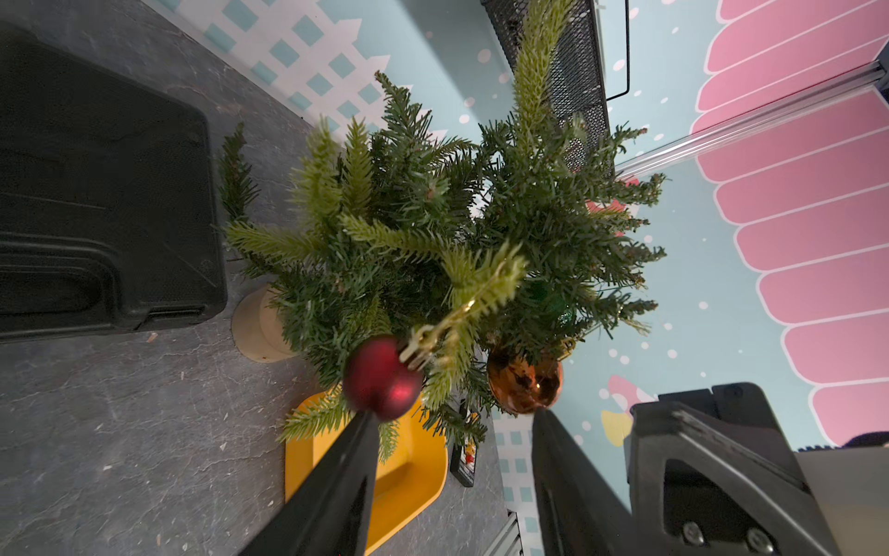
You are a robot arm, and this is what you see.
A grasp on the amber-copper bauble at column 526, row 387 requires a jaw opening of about 1.7 inches.
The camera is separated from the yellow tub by 18.6 inches.
